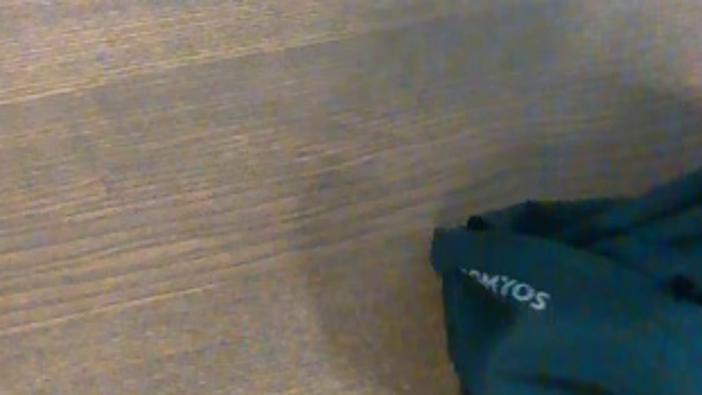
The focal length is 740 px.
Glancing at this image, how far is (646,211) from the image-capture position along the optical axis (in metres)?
0.298

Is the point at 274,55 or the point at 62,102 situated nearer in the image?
the point at 62,102

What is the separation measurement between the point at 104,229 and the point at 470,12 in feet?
0.706

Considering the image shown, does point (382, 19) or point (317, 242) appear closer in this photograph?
point (317, 242)

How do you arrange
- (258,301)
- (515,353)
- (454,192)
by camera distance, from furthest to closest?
(454,192) → (258,301) → (515,353)

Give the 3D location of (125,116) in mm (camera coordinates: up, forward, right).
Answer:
(37, 329, -103)

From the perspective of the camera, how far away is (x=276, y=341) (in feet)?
1.023

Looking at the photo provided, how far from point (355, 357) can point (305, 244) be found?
0.179 ft

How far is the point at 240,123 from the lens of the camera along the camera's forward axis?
0.342 metres

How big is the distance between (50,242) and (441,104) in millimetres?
196

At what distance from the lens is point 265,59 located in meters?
0.356

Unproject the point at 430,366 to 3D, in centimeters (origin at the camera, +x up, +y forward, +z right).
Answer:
(-7.5, 32.5, 3.4)

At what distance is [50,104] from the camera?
1.057 ft

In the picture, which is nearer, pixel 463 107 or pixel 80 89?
pixel 80 89

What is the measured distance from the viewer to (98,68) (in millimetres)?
334

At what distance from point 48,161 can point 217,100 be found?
0.082 meters

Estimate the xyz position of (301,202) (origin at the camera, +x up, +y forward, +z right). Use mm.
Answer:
(-2, 336, -23)

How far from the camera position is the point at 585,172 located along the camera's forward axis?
37.8cm

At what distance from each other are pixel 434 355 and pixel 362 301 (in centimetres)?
4.0

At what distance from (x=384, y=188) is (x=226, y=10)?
11.6 cm

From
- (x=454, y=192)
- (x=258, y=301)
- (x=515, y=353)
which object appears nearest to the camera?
(x=515, y=353)

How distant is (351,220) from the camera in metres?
0.339

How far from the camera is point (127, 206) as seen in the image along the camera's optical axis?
12.41 inches
